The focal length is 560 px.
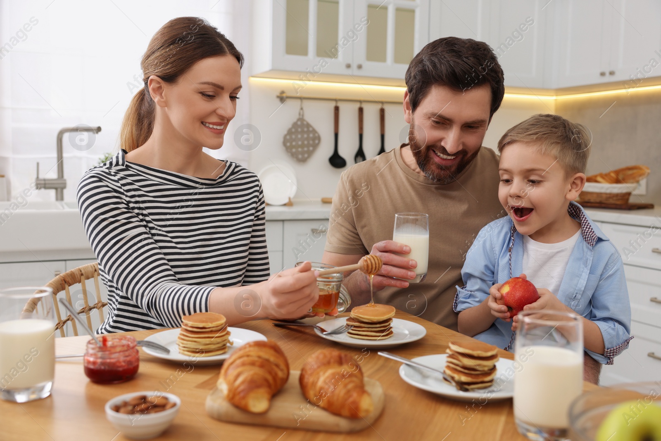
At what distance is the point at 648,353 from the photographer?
2918mm

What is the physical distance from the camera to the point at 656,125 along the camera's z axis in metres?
3.60

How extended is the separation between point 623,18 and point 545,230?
2522 millimetres

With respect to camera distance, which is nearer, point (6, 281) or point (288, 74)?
point (6, 281)

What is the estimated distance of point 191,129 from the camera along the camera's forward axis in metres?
1.57

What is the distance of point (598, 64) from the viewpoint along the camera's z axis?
12.0 feet

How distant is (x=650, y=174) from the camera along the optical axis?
3.65 metres

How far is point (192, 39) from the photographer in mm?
1554

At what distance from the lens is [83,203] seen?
1387mm

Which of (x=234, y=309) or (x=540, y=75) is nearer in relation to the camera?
(x=234, y=309)

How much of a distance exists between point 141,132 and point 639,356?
2744 mm

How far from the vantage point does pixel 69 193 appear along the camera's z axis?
3287 mm

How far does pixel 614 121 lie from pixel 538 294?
123 inches

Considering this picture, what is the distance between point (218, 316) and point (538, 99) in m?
4.04

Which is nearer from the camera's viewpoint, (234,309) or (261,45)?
(234,309)

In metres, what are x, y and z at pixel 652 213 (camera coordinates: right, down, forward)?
(1.79, -0.04, 3.09)

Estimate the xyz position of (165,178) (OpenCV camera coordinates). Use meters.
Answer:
(-0.47, -0.12, 1.58)

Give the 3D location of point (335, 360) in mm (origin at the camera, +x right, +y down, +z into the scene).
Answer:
(7, 208, 829)

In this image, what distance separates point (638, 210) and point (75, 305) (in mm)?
3071

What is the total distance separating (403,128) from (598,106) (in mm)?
1427

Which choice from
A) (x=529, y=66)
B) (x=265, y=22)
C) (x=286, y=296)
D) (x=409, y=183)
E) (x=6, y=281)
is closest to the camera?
(x=286, y=296)

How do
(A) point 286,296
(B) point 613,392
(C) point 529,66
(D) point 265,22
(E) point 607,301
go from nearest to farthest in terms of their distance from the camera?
(B) point 613,392, (A) point 286,296, (E) point 607,301, (D) point 265,22, (C) point 529,66

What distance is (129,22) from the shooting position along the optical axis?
3.33 meters
